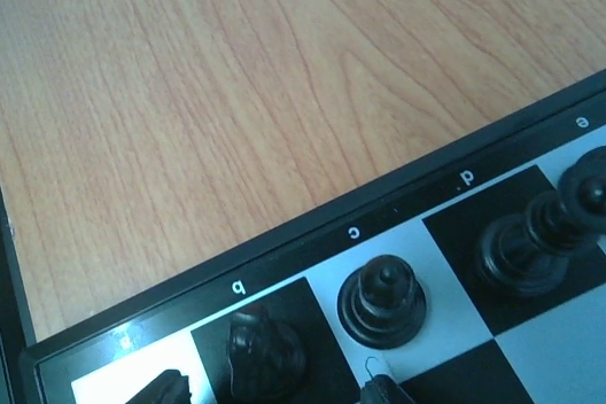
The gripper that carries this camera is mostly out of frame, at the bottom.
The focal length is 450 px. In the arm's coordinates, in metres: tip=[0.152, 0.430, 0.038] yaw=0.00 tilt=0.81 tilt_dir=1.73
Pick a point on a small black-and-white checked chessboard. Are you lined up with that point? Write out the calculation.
Small black-and-white checked chessboard: at (529, 381)
Spot straight below the gripper: (278, 399)
Offset right in the image ≈ 0.053 m
Offset up in the image ≈ 0.004 m
Image right, in the arm's axes = (cos(yaw), sin(yaw)) = (cos(0.00), sin(0.00)) = (1.000, 0.000)
Image up, in the arm's axes = (-sin(yaw), cos(yaw)) = (0.000, 1.000)
Move = offset right × image right + offset up × image up = 0.053 × (1.000, 0.000) + 0.004 × (0.000, 1.000) = (0.053, 0.004) m
Target = tip + move = (0.152, 0.430) + (0.053, 0.004) = (0.205, 0.434) m
Distance to move = √(0.053² + 0.004²) = 0.053 m
Lined up (within 0.02 m)? 0.053 ≥ 0.02, so no
